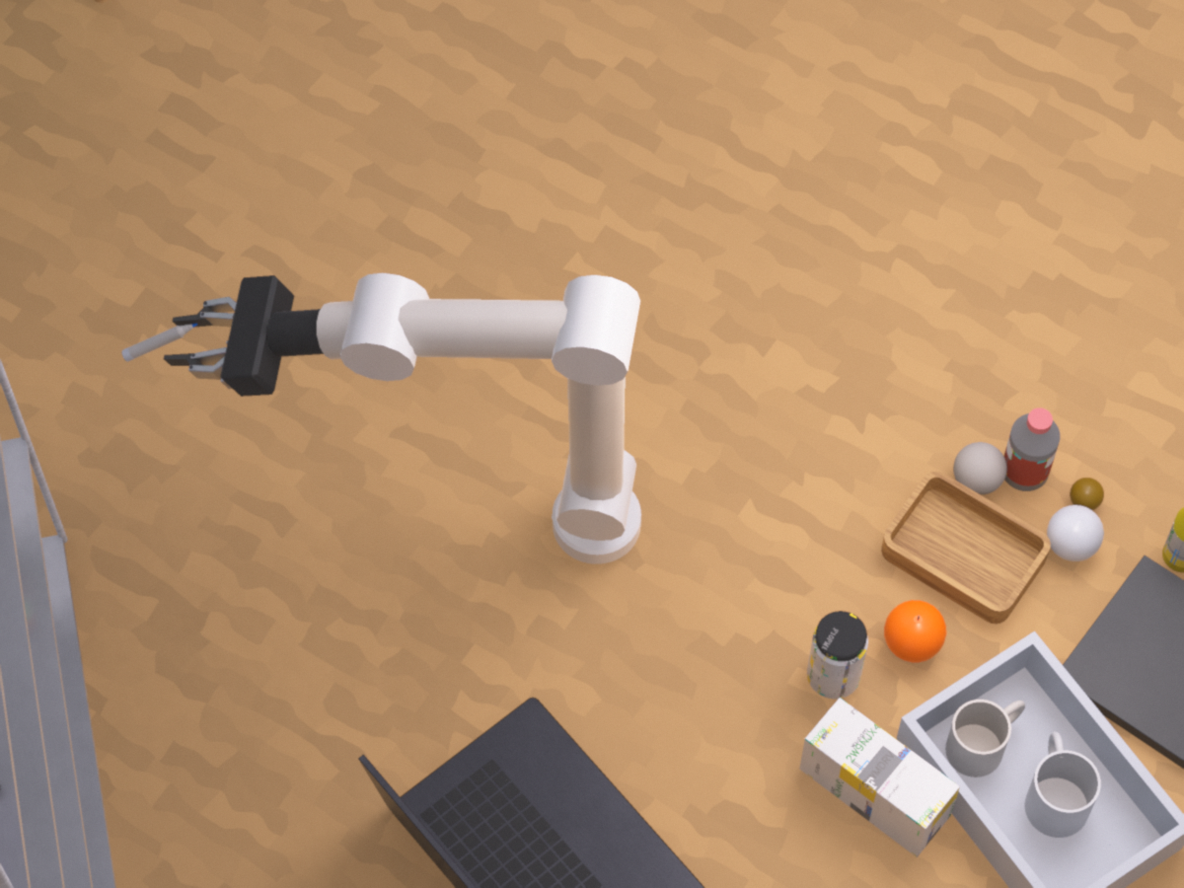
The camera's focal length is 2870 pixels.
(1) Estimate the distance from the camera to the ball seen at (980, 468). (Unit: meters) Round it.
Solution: 3.6 m
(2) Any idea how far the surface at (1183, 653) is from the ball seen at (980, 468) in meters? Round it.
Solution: 0.3 m
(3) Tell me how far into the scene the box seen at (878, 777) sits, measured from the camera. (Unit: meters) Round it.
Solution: 3.3 m
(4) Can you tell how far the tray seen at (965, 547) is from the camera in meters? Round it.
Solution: 3.6 m
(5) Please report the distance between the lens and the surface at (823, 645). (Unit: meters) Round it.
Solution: 3.4 m
